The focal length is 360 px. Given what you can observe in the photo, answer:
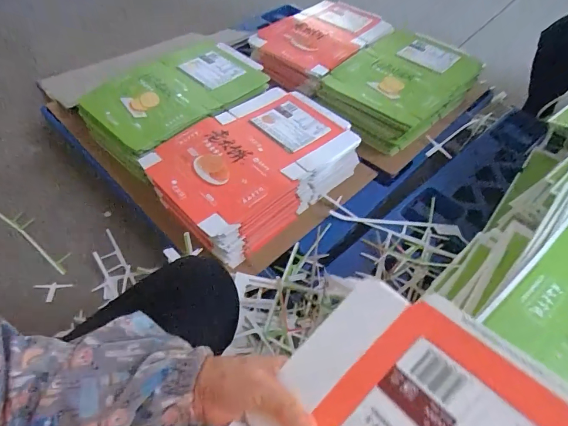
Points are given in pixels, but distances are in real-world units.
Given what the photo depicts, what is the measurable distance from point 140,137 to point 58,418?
2.343 feet

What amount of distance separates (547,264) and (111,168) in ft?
3.561

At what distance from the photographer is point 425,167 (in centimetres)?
109.7

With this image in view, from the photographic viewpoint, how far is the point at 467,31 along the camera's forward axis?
82.81 inches

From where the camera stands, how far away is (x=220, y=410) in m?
0.311

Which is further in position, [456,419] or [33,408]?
[33,408]

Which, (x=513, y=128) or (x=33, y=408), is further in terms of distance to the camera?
(x=513, y=128)

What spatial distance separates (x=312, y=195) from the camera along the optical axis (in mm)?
912

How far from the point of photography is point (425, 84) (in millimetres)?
1068

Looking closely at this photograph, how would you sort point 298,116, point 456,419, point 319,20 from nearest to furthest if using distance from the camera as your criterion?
1. point 456,419
2. point 298,116
3. point 319,20

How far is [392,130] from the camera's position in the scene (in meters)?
1.053

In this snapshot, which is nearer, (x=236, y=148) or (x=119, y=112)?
(x=236, y=148)

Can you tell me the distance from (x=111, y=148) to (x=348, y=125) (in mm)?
646

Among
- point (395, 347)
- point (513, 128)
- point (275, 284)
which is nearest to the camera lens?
point (395, 347)

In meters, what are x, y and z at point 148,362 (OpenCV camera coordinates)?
(-0.126, 0.138, 0.324)

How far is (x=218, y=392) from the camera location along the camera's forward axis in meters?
0.314

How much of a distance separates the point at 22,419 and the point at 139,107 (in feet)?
2.674

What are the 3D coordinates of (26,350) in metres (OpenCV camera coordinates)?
(-0.248, 0.131, 0.328)

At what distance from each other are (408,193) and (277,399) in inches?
32.07

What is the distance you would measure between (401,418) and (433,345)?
0.195 ft

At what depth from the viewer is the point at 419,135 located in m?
1.111

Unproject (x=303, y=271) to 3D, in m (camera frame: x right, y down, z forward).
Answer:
(0.041, 0.131, 0.818)

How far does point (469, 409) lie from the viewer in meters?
0.265
